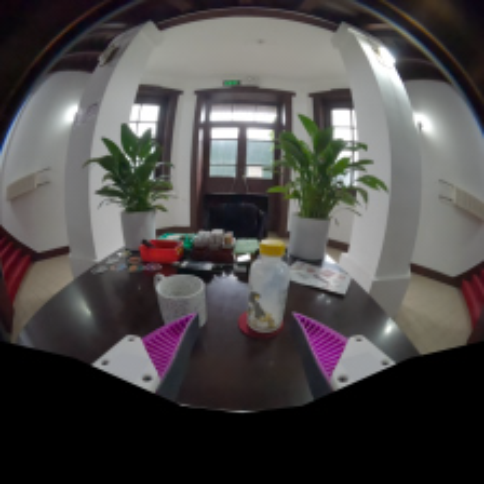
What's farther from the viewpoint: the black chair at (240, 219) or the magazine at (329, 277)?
the black chair

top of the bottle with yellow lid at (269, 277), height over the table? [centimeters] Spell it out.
seventeen centimetres

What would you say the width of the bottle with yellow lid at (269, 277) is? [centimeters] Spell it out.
seven centimetres

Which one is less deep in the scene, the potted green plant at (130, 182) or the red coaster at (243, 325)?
the red coaster

